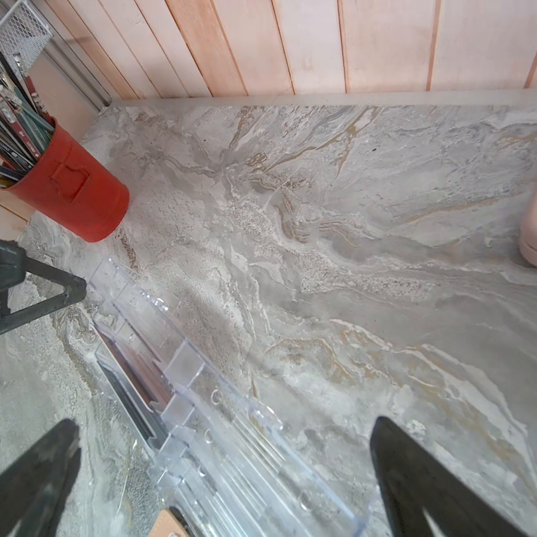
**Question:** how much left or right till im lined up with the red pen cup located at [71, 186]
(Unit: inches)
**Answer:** 7.1 in to the left, more or less.

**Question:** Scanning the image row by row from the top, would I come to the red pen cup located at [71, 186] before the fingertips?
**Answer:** Yes.

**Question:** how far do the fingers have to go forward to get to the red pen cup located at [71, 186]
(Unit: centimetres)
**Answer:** Around 28.4 cm forward.

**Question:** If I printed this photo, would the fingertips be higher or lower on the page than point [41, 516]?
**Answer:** In the photo, the fingertips appear higher than point [41, 516].

